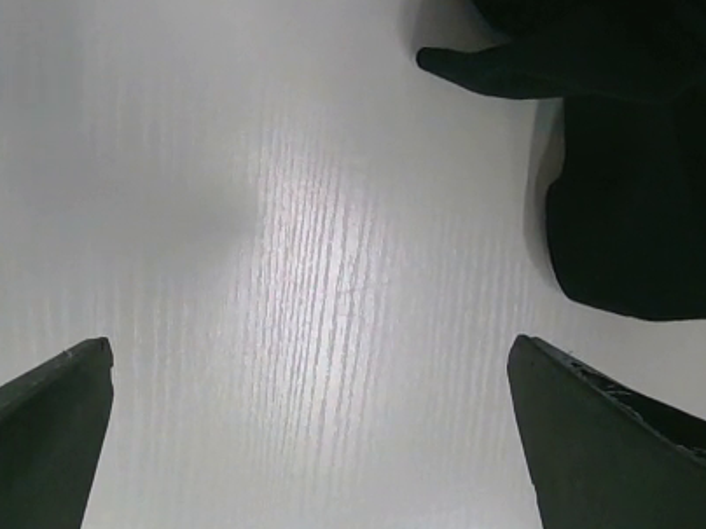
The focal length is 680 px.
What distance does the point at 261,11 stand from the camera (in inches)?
7.89

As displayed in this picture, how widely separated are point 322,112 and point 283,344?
0.252ft

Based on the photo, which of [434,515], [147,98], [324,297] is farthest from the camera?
[434,515]

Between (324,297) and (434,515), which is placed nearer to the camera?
(324,297)

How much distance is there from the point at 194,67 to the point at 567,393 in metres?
0.138

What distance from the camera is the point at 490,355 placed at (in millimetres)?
263

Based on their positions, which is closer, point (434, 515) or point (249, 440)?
point (249, 440)

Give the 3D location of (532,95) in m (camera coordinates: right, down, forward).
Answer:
(0.057, -0.054, 0.222)

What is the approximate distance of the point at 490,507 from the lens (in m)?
0.282

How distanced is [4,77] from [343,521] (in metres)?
0.188

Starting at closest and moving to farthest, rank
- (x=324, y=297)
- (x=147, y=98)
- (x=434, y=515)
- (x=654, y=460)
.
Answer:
(x=654, y=460) → (x=147, y=98) → (x=324, y=297) → (x=434, y=515)

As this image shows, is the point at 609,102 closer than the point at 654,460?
No

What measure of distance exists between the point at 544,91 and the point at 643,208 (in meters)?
0.061

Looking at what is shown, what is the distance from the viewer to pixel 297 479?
0.793ft

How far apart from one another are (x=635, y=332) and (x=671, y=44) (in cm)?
13.0

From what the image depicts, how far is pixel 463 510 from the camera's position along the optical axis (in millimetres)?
277

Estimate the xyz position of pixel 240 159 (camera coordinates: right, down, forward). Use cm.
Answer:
(-3.5, -3.2, 20.8)

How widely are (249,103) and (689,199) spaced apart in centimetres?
15.7

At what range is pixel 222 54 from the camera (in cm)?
19.9

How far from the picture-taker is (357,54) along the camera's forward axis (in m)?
0.215

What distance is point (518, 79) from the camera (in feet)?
0.709

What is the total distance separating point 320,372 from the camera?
23.6 cm

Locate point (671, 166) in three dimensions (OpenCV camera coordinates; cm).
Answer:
(11.0, -3.4, 24.2)
